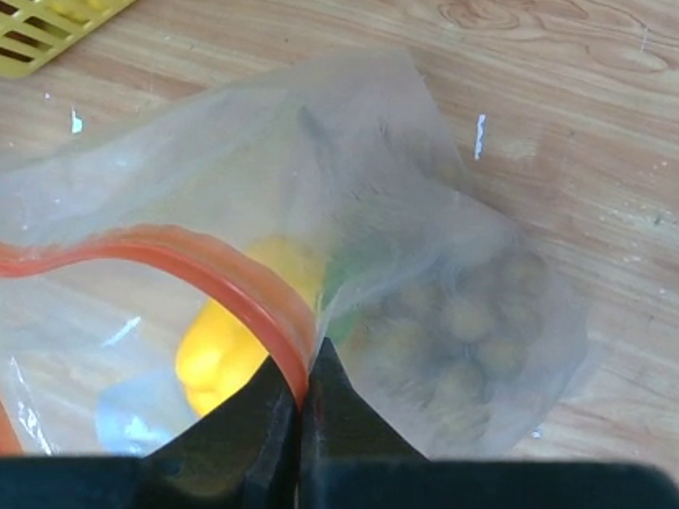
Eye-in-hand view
The actual distance between the surface at 25,123 and the surface at 242,25 is close to 15.8 cm.
Along the camera's viewing axis, the surface at 650,346 is 34.9 cm out.
Looking through the camera, the surface at 213,103 is about 39.0 cm away.
Relative to the camera, the surface at 242,25 sits at a depth of 39.3 cm.
The z-distance from the camera to the surface at 655,195 is 35.2 cm.
The range from the camera to the surface at 598,256 is 35.5 cm.
Comparing the surface at 678,110 and the surface at 25,123, the smaller distance from the camera belongs to the surface at 678,110.
